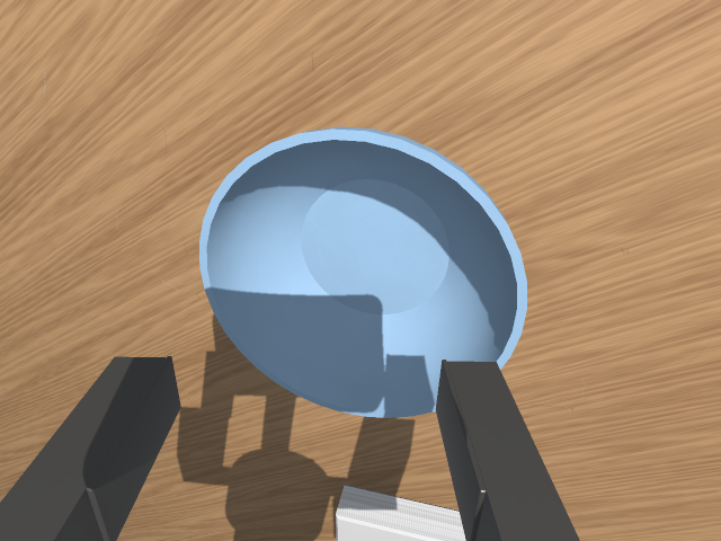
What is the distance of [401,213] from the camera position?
0.574 feet

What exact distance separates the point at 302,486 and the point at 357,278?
0.168m

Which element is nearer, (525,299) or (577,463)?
(525,299)

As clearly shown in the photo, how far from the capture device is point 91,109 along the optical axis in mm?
189

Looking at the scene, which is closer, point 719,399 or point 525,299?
point 525,299

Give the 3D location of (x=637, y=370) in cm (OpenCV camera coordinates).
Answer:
(11.6, 4.2, 19.0)

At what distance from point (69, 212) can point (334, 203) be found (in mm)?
137

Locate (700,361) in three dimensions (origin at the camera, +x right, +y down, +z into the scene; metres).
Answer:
(0.136, 0.036, 0.181)

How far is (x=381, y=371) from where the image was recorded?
0.195m

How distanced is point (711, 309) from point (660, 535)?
142mm

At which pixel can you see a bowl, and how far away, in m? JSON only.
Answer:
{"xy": [361, 269], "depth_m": 0.192}

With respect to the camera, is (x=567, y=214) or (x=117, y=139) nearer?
(x=567, y=214)

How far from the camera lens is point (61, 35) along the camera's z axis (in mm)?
176

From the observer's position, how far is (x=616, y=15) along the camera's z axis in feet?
0.434

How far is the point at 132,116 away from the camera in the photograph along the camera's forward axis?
0.186 meters

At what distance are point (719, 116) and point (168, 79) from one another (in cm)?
18.9

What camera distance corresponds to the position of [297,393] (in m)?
0.188

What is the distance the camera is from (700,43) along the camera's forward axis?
0.131 meters
